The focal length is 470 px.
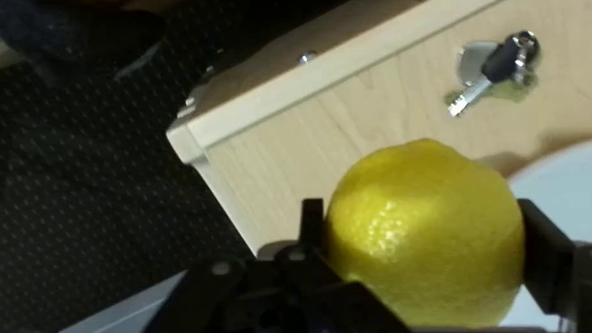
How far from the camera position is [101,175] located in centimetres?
112.0

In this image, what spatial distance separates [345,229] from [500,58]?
0.180m

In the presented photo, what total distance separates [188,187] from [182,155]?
33.71 inches

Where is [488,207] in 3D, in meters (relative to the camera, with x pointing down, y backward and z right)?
(0.012, -0.135, 0.057)

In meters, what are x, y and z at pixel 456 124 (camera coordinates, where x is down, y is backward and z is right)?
(-0.026, -0.289, 0.101)

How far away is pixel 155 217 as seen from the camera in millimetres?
1167

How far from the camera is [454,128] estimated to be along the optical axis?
290 mm

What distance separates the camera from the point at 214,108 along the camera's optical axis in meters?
0.283

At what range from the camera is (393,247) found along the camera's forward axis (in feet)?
0.430

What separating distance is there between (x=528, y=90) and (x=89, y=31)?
10.42 inches

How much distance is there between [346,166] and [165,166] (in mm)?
888

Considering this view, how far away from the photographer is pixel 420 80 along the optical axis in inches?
10.93

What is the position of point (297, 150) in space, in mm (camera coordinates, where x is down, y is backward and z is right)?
(-10, -291, 1)

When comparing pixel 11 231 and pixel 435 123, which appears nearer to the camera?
pixel 435 123

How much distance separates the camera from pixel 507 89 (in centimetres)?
27.8

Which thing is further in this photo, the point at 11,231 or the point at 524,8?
the point at 11,231

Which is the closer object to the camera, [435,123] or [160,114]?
[435,123]

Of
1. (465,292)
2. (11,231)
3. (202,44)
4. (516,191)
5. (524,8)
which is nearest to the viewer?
(465,292)

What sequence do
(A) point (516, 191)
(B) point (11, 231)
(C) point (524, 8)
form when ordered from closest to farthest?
(C) point (524, 8), (A) point (516, 191), (B) point (11, 231)

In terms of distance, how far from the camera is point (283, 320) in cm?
11.8

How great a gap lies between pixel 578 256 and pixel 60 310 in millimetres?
1357

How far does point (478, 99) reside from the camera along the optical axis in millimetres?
281

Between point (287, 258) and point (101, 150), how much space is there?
3.507 ft
